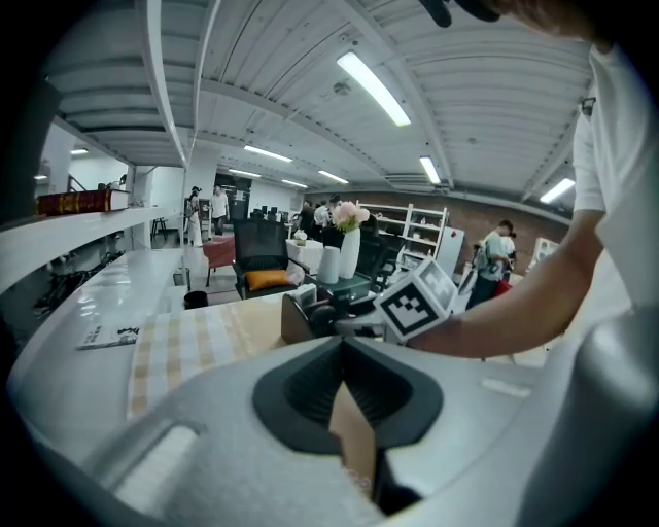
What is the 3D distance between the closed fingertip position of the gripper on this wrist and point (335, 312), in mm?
172

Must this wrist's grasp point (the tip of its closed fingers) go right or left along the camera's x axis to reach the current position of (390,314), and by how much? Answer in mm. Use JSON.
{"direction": "right", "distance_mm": 57}

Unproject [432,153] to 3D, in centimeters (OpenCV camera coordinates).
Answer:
(195.6, -219.3, 250.4)

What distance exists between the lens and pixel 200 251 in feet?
9.64

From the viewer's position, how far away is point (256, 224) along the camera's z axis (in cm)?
128.3

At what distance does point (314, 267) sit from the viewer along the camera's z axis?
82.70 inches

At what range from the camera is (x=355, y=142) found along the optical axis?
287.9 cm

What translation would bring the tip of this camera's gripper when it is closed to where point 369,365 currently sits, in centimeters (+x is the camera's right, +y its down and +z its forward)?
(1.0, 0.5, -3.4)

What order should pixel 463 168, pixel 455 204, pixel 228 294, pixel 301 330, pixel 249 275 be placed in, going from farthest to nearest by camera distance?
pixel 455 204, pixel 463 168, pixel 228 294, pixel 249 275, pixel 301 330

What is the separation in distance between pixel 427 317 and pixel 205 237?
5.33 metres

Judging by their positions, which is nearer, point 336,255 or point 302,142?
point 336,255

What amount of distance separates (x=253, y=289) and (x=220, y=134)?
4.17 m

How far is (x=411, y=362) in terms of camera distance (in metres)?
0.06

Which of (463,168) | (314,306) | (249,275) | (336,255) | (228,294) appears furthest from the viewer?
(463,168)

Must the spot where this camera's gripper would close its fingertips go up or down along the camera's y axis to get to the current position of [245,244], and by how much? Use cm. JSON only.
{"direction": "up", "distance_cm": 19.1}

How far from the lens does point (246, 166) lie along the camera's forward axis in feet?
14.14

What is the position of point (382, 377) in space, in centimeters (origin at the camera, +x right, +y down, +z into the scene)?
(2.2, 5.8, 6.5)

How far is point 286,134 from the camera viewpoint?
2.75 m

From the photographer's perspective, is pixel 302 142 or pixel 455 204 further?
pixel 455 204

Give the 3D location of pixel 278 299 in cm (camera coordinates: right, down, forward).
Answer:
(-20.1, 13.1, 50.5)

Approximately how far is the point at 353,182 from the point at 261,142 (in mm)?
3257

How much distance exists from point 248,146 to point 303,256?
296.3cm

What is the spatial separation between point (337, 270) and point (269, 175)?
5669 millimetres

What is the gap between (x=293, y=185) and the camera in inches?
206.69

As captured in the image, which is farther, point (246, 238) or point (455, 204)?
point (455, 204)

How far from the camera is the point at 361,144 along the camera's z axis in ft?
9.57

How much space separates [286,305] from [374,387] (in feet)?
0.90
